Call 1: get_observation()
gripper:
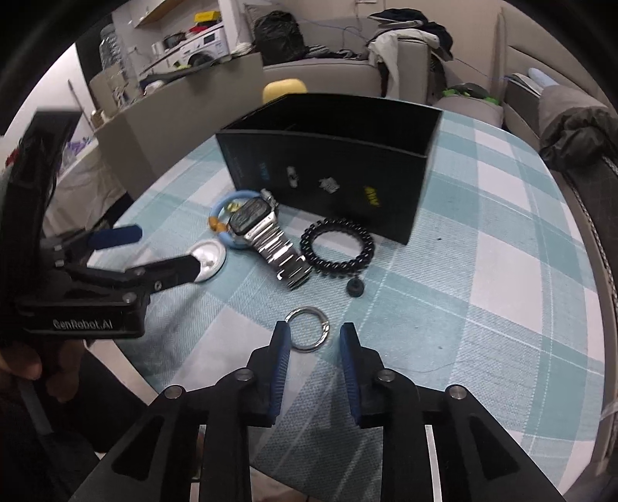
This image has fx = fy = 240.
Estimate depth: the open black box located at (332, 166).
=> 14.7cm.
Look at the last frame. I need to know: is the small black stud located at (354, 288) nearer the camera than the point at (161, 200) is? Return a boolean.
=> True
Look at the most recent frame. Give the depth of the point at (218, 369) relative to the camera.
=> 12.8cm.
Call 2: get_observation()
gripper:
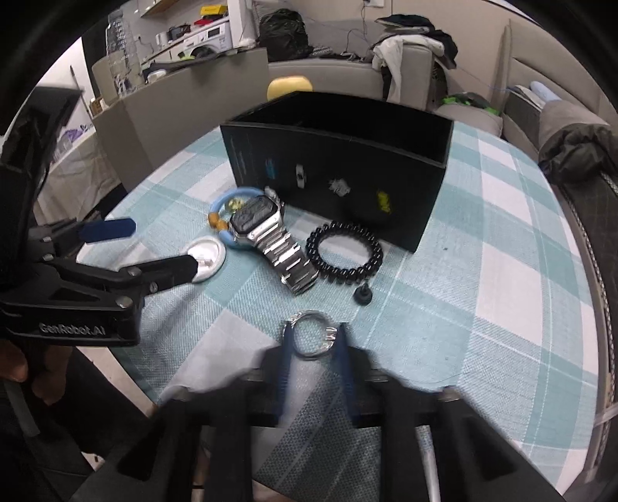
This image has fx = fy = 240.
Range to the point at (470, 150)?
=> 27.7cm.
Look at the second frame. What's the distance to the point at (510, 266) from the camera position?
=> 15.4cm.
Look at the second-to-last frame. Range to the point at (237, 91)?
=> 39.4cm.
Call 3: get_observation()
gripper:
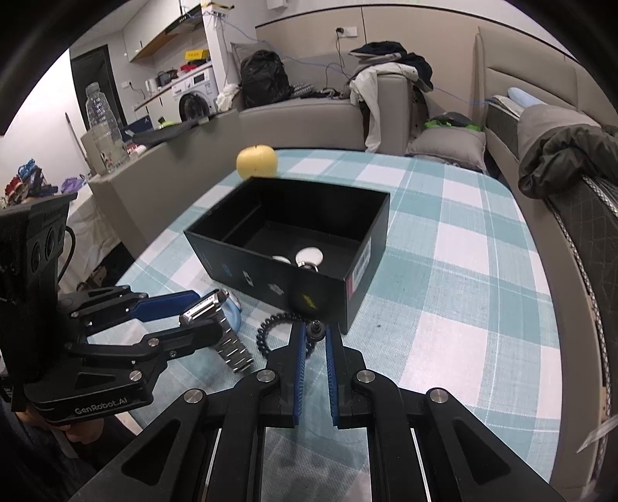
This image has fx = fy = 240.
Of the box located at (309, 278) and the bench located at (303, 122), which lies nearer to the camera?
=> The box.
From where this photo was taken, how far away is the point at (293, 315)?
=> 21.3cm.
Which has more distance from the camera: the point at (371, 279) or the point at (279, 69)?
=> The point at (279, 69).
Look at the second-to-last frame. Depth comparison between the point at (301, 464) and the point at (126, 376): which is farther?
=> The point at (126, 376).
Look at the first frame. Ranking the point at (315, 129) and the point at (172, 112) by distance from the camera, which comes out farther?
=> The point at (172, 112).
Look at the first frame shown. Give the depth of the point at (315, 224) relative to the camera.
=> 17.9cm.
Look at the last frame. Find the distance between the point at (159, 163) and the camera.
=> 36.2cm.
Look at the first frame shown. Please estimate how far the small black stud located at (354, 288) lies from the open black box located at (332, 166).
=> 8.0cm.
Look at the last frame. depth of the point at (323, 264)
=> 25.8cm.
